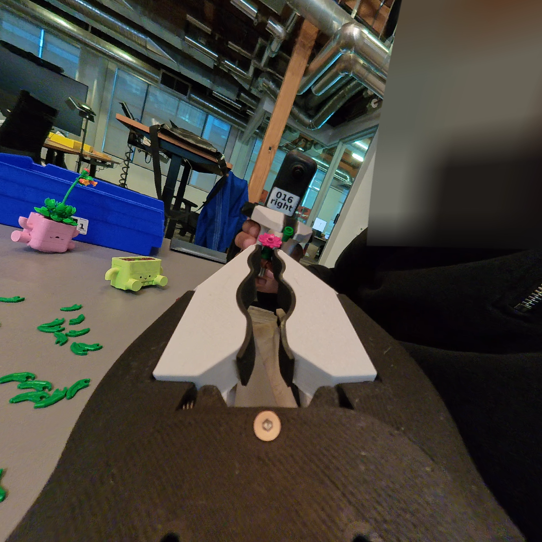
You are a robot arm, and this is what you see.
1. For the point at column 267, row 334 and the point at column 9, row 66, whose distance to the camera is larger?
The point at column 9, row 66 is farther.
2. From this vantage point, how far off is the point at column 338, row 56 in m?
It's roughly 2.2 m from the lens.
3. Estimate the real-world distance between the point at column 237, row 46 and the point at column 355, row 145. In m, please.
Straight line: 2.4 m.
